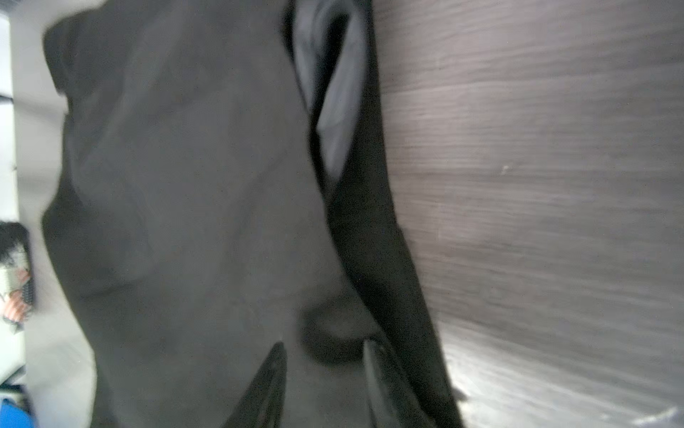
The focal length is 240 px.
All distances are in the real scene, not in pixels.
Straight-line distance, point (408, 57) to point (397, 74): 0.8 centimetres.
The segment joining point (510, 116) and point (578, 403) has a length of 10.5 centimetres.
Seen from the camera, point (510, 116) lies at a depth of 9.6 centimetres.
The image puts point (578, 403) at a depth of 8.9 centimetres.
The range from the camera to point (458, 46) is 10.3 centimetres.
